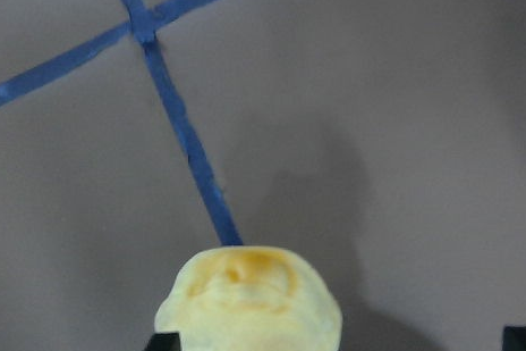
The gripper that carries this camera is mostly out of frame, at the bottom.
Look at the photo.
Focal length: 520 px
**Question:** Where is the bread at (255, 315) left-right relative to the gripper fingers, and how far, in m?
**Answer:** Left by 0.028 m.

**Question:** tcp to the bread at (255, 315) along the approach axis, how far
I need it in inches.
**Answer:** 1.3 in.

